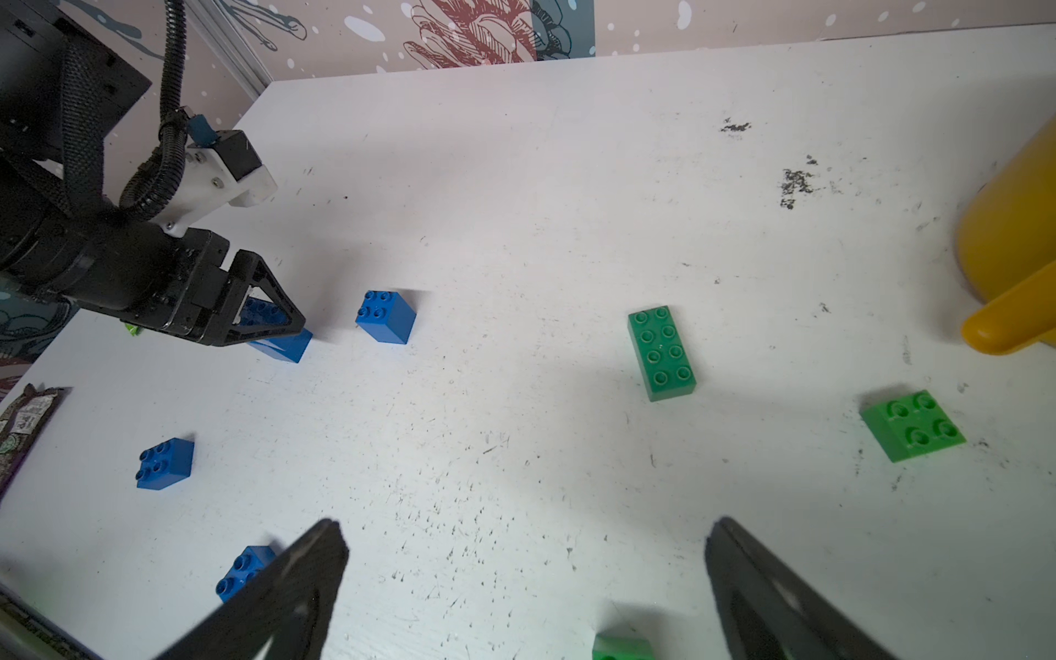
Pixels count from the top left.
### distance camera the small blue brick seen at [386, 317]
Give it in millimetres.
Its depth is about 325 millimetres.

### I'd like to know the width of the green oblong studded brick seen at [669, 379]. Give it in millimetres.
Around 34 millimetres across.

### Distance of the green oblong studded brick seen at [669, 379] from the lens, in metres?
Maybe 0.268 metres.

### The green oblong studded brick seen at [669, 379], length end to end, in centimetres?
Roughly 6.5 centimetres.

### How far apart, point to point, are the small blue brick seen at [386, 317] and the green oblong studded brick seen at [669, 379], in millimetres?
Estimated: 236 millimetres.

